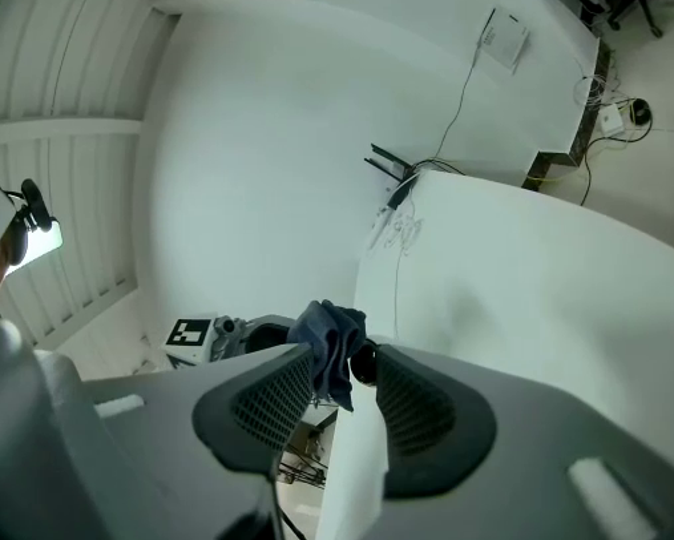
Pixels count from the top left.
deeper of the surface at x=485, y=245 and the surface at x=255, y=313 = surface at x=255, y=313
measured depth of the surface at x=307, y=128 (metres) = 0.875
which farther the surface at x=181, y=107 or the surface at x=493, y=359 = surface at x=181, y=107
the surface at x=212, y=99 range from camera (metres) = 0.828
